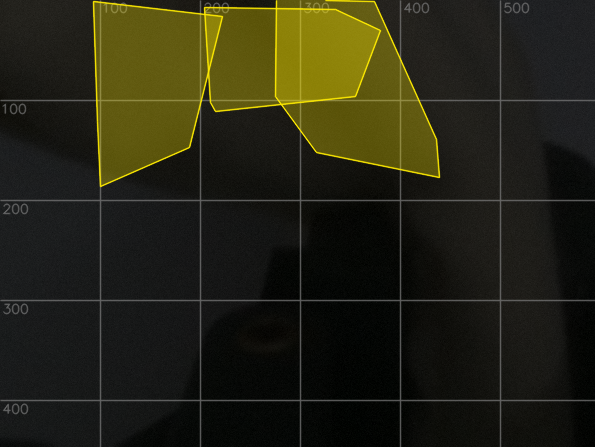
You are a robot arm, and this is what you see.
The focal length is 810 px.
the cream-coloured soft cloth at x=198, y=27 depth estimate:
8.8 cm
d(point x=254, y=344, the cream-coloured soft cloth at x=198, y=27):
3.6 cm
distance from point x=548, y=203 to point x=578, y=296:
1.6 cm
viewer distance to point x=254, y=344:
7.3 cm
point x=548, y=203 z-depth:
9.0 cm
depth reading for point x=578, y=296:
7.8 cm
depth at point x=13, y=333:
21.3 cm
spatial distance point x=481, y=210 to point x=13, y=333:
16.4 cm
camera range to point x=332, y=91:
8.2 cm
